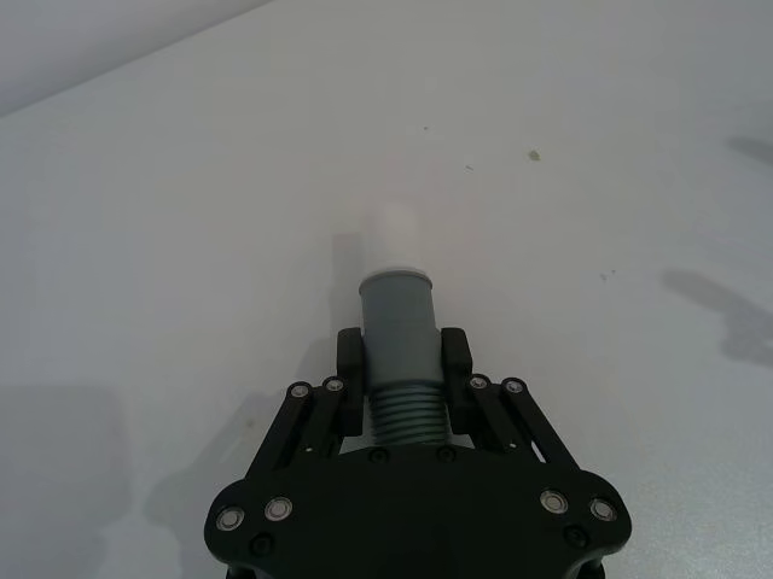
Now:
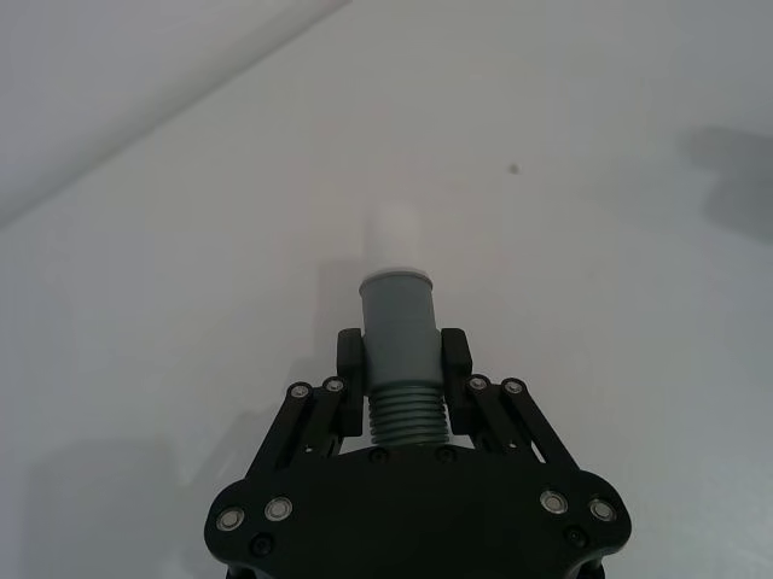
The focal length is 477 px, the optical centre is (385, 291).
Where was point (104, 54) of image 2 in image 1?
out of view
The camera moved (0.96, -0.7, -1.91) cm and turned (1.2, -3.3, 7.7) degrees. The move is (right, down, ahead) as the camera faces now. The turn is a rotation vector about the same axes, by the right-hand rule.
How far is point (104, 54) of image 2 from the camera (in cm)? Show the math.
Same point in image 1: out of view, so can't triangulate
Depth ≈ 22.2 cm
